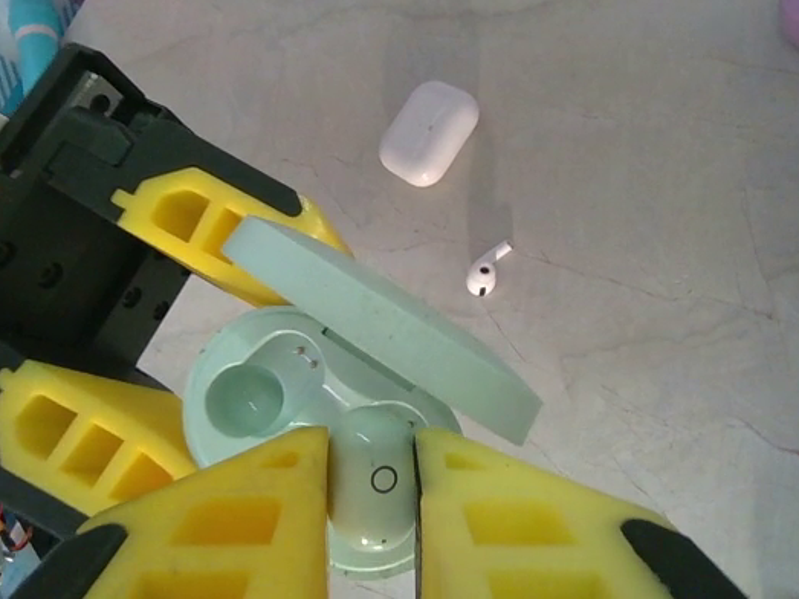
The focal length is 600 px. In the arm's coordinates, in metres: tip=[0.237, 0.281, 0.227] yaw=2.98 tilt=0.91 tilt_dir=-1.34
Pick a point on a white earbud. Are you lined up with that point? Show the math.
White earbud: pixel (488, 274)
Where the gripper would land if it went straight down: (372, 460)
Gap right in the image ≈ -0.030 m, after correcting for the viewing angle (in raw pixels, the point is right of the landing spot)
Gap up in the image ≈ 0.087 m
Image right, in the arm's axes = (cos(yaw), sin(yaw)) = (cos(2.98), sin(2.98)) = (-0.987, 0.161)
Image up, in the arm's axes = (-sin(yaw), cos(yaw)) = (-0.161, -0.987)
Move = gap right * image right + gap up * image up = -0.030 * (-0.987, 0.161) + 0.087 * (-0.161, -0.987) = (0.016, -0.091) m
New position = tip + move = (0.237, 0.281) + (0.016, -0.091) = (0.253, 0.190) m
Length of the move = sqrt(0.016^2 + (-0.091)^2) = 0.092 m
Lined up (within 0.02 m)? 0.092 >= 0.02, so no
